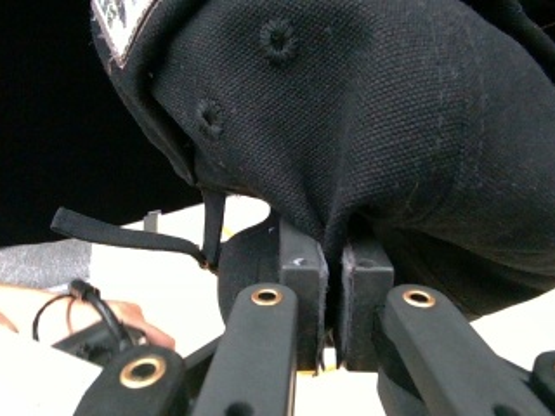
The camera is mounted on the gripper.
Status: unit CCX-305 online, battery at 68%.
Find the distance between the spot at <401, 130> and the camera. (in cm) Digits only.
6.9

How far away does pixel <179, 196> sit from the point where this was shot (cm)? Digits only.
128.8

Let me know the depth of pixel <101, 259>. (in cm) Digits only.
53.2

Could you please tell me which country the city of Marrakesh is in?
Marrakesh is in Morocco.

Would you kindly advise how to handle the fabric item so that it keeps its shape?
Grip it gently by a fold of the fabric and avoid crushing it or pulling on its strap.

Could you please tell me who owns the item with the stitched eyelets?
Can't tell from the photo.

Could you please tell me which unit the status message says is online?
The unit reported online is CCX-305.

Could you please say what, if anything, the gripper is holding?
The gripper is holding a black fabric cap between its jaws.

